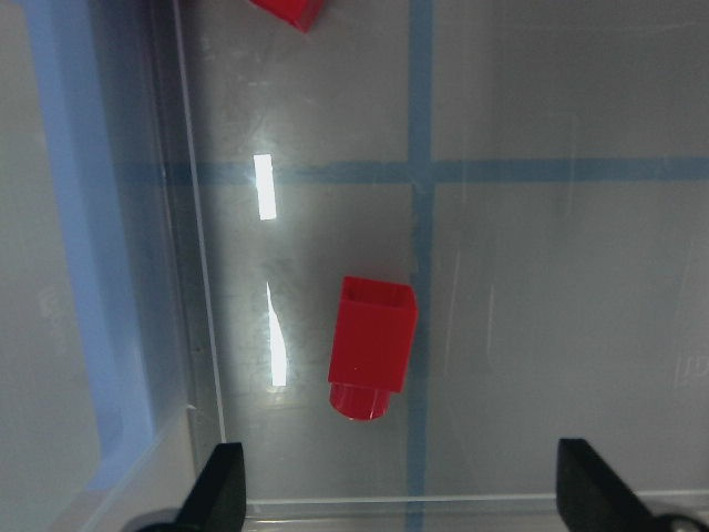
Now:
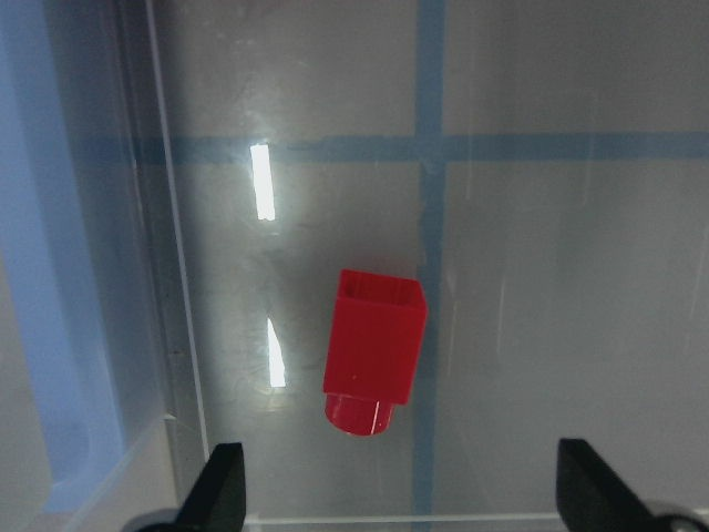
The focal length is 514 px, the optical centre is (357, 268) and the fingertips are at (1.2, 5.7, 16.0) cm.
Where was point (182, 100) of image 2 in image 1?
[208, 132]
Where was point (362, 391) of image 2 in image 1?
[362, 381]
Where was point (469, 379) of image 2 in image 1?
[458, 374]
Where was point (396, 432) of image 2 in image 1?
[392, 421]
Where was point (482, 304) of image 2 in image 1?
[469, 307]
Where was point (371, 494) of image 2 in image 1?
[369, 476]
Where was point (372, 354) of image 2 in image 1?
[370, 348]
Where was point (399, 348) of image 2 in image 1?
[394, 344]
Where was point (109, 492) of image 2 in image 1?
[141, 471]
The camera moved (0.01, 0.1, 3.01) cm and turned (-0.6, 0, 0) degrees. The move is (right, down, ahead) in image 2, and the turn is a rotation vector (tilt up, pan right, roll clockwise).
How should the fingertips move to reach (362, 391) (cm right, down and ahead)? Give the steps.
In image 1: (362, 381)
Lens distortion: small
Without the rotation = (362, 381) rotated by (0.6, 0, 0) degrees = (362, 375)
Disparity in y = 375 - 391 = -16 px
Pixels from centre = 375 - 268 = 107 px
Depth = (focal length * move down - pixels from centre * move ahead) / disparity = (514 * 0.1 - 107 * 3.01) / (-16) = (51.4 - 322.07) / (-16) = -270.67 / (-16) = 16.9 cm
Right of the camera = (x - centre x) * depth / focal length = (362 - 357) * 16.9 / 514 = 0.2 cm
Down from the camera = (y - centre y) * depth / focal length = (391 - 268) * 16.9 / 514 = 4.0 cm
Offset = (right, down, depth) - fingertips = (0.2, 4.0, 16.9) - (1.2, 5.7, 16.0) = (-1.0, -1.7, 0.9) cm
Between the fingers? maybe
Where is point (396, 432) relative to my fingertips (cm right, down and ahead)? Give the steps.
In image 1: (392, 421)
Lens distortion: small
Without the rotation = (392, 421) rotated by (0.6, 0, 0) degrees = (392, 415)
Disparity in y = 415 - 432 = -17 px
Pixels from centre = 415 - 268 = 147 px
Depth = (focal length * move down - pixels from centre * move ahead) / disparity = (514 * 0.1 - 147 * 3.01) / (-17) = (51.4 - 442.47) / (-17) = -391.07 / (-17) = 23.0 cm
Right of the camera = (x - centre x) * depth / focal length = (396 - 357) * 23.0 / 514 = 1.7 cm
Down from the camera = (y - centre y) * depth / focal length = (432 - 268) * 23.0 / 514 = 7.3 cm
Offset = (right, down, depth) - fingertips = (1.7, 7.3, 23.0) - (1.2, 5.7, 16.0) = (0.5, 1.6, 7.0) cm
Between the fingers? no
